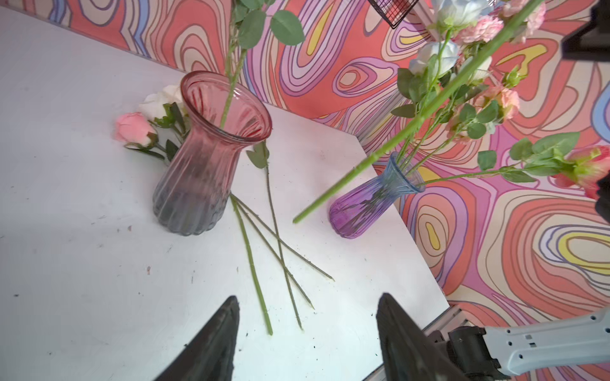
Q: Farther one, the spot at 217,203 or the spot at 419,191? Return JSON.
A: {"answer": "spot at 419,191"}
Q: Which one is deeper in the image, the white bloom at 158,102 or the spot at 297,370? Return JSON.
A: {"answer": "white bloom at 158,102"}
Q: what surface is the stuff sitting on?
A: A white tabletop
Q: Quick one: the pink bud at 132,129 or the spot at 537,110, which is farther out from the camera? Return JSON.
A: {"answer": "spot at 537,110"}
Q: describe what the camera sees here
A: Two tinted glass vases with flowers and greenery stand on a white table with loose stems lying on it, in front of a colorful swirly-patterned backdrop, with dark gripper fingers at the edge.
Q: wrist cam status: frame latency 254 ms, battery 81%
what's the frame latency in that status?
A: Frame latency is 254 ms.
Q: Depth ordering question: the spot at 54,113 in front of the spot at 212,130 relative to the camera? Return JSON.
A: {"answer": false}
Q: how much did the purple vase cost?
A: I can't tell its price from a photo.
